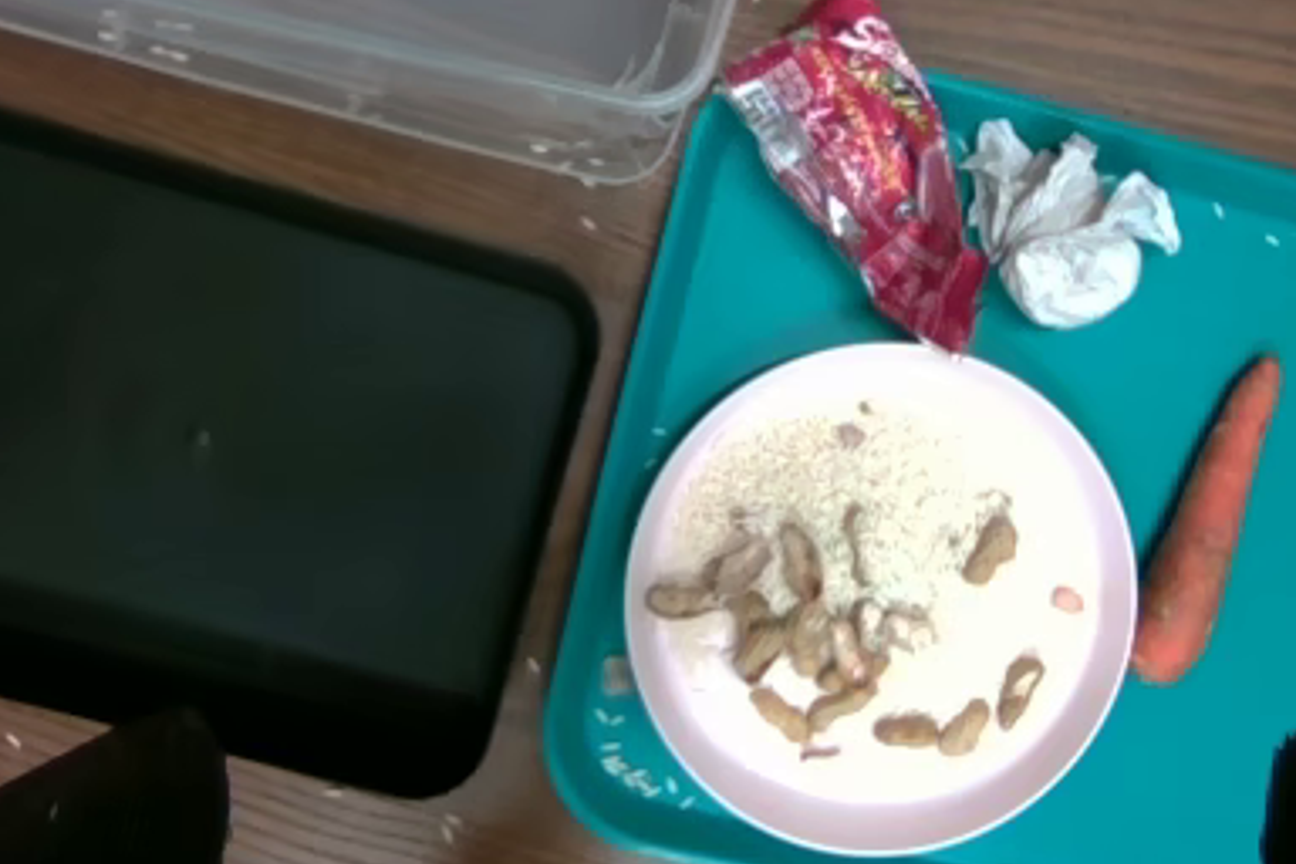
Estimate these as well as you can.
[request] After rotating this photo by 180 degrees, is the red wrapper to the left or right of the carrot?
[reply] Right.
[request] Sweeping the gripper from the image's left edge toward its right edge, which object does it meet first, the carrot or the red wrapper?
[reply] The red wrapper.
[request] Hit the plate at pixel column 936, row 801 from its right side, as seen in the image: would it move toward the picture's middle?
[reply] Yes.
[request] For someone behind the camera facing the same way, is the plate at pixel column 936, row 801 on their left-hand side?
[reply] No.
